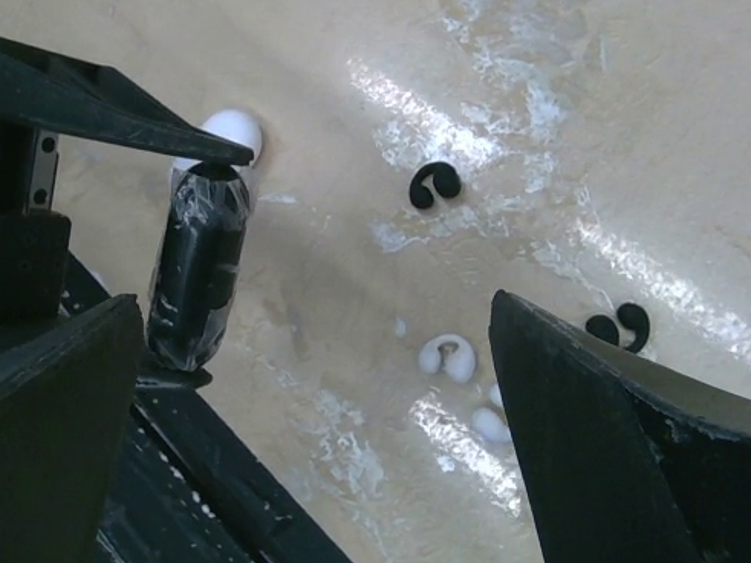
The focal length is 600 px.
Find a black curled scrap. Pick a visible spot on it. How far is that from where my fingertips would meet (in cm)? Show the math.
Where the fingertips would meet: pixel (314, 305), depth ≈ 14.9 cm
Black curled scrap: pixel (445, 176), depth ≈ 30.5 cm
Ahead = object depth − fingertip depth = 30.5 − 14.9 = 15.6 cm
Right of the fingertips ≈ 6.5 cm
Down from the fingertips ≈ -4.6 cm
Distance = √(ahead² + right² + down²) = √(15.6² + 6.5² + (-4.6)²) = 17.5 cm
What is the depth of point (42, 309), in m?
0.232
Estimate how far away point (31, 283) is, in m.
0.225
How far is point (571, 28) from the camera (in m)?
0.301
